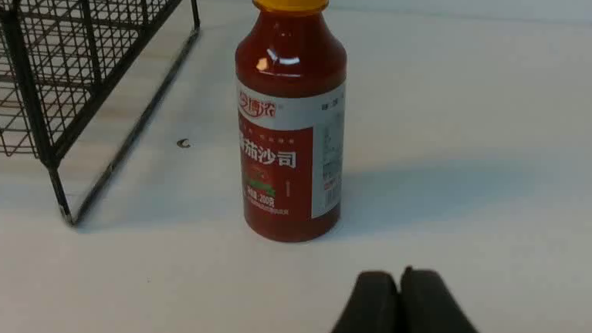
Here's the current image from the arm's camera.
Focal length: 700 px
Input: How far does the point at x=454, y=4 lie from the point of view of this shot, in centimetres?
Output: 56.3 centimetres
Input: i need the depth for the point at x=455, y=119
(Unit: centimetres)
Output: 44.7 centimetres
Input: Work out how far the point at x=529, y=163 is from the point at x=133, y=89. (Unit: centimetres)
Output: 26.5 centimetres
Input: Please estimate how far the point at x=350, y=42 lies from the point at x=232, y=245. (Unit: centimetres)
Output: 23.5 centimetres
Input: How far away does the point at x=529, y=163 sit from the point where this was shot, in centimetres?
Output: 40.8 centimetres
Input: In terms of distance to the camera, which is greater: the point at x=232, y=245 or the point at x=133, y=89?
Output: the point at x=133, y=89
